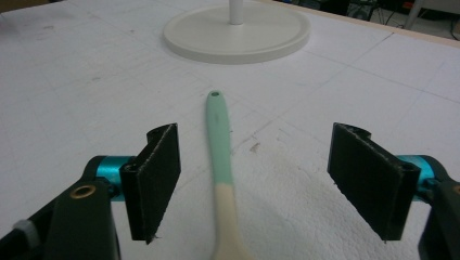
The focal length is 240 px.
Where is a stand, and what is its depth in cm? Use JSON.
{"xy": [237, 33], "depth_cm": 30.5}
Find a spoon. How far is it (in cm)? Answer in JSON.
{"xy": [220, 157], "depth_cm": 16.3}
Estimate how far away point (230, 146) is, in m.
0.175
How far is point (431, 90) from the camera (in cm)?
21.8
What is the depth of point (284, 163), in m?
0.162
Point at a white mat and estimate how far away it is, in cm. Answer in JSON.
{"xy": [81, 98], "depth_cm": 23.0}
